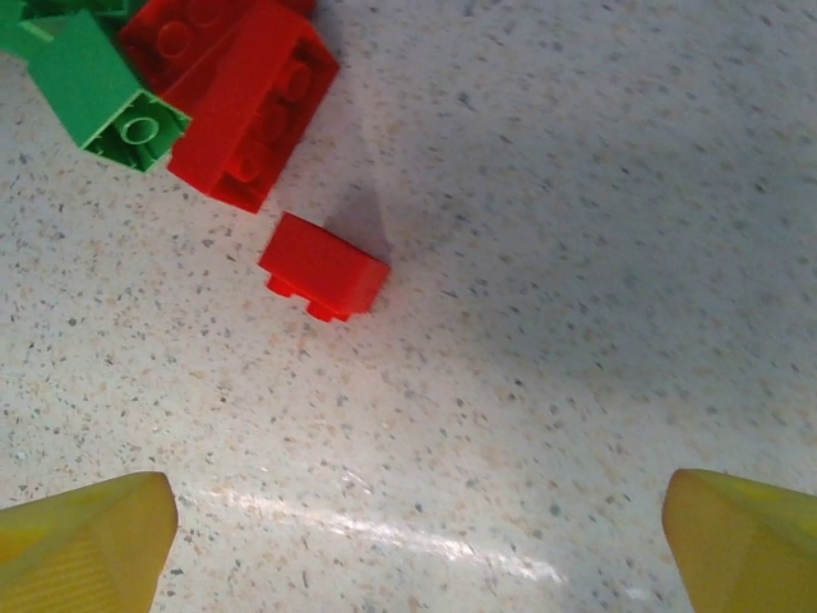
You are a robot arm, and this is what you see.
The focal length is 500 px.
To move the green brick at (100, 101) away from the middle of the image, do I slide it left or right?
left
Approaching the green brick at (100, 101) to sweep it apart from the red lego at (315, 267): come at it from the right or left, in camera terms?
right
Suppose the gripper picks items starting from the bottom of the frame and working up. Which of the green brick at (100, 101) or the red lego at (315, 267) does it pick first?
the red lego
